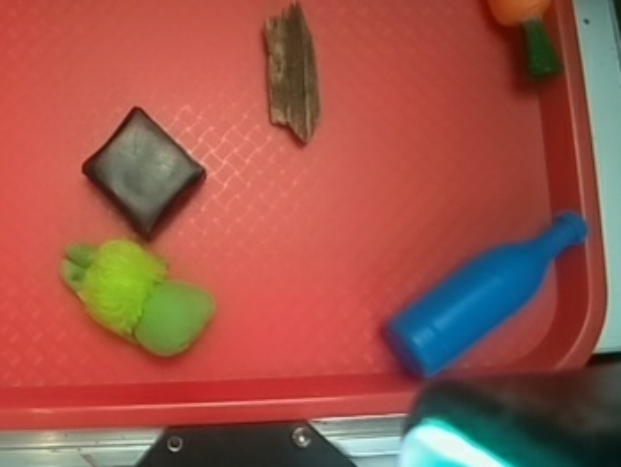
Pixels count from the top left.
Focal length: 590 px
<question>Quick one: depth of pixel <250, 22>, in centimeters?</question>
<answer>Maybe 34.6 centimeters.</answer>
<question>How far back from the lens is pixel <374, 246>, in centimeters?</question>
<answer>Somewhere near 34.4 centimeters.</answer>
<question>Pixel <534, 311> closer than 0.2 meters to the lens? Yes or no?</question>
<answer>no</answer>
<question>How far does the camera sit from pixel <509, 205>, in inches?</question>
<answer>Around 14.4 inches.</answer>
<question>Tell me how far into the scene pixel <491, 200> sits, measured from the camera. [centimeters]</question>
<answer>Pixel <491, 200> sits about 36.2 centimeters away.</answer>
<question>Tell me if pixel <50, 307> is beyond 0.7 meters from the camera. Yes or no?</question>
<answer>no</answer>
